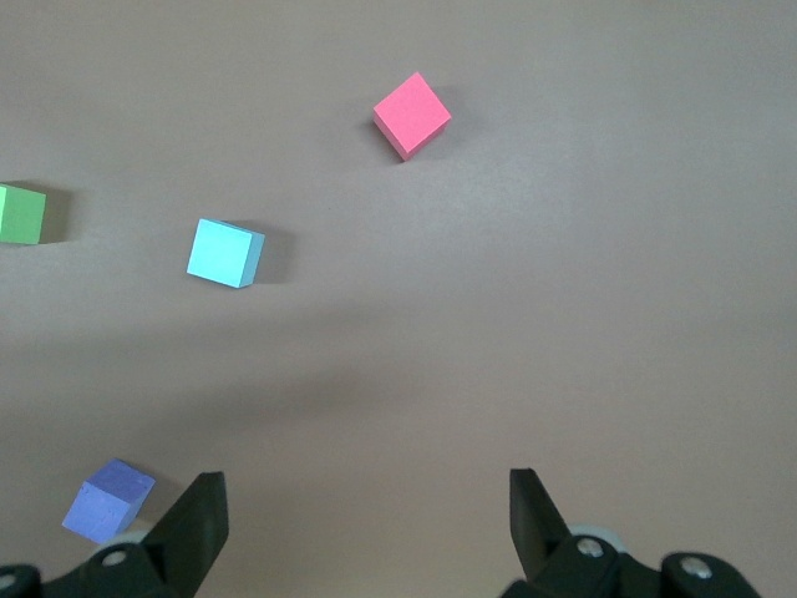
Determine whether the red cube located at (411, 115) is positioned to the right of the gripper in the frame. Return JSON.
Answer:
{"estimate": true}
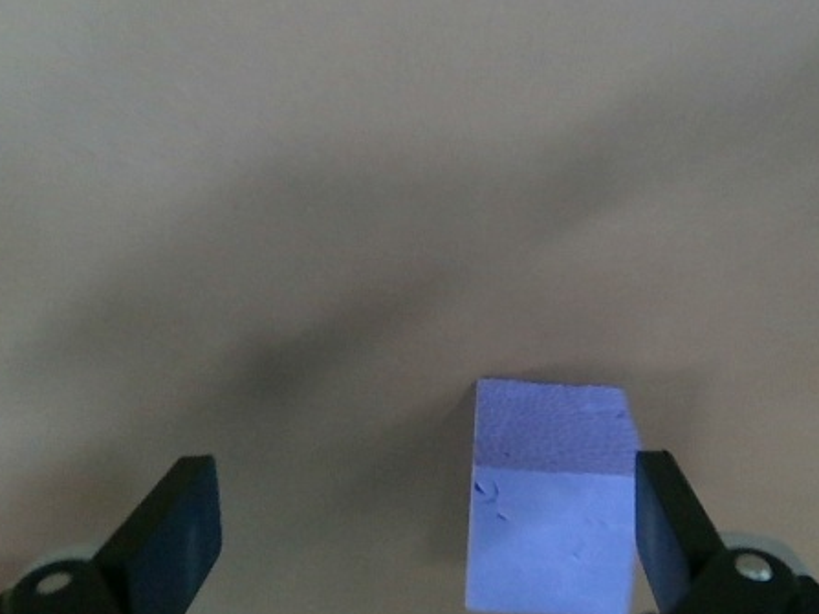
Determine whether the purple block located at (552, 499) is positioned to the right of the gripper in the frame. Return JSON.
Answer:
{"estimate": true}
